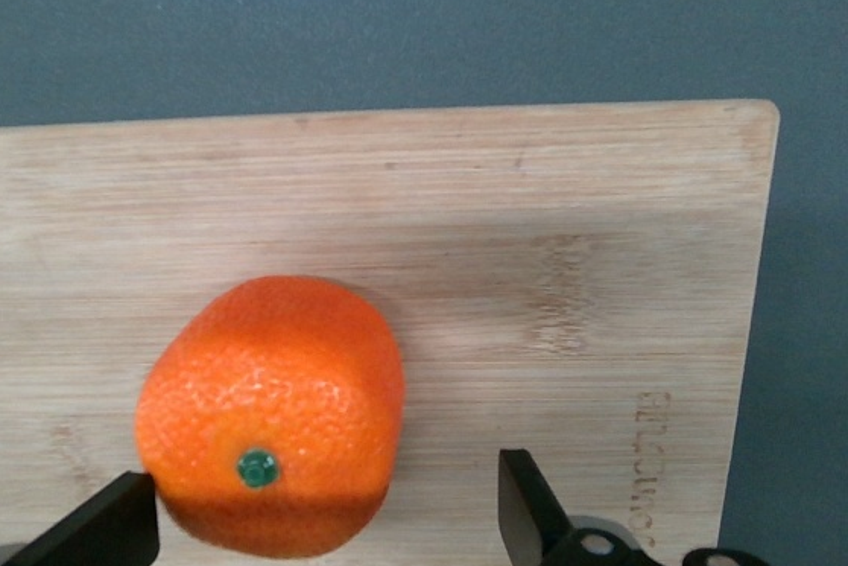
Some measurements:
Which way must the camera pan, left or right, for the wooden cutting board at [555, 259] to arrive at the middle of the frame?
right
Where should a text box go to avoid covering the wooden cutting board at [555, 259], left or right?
left
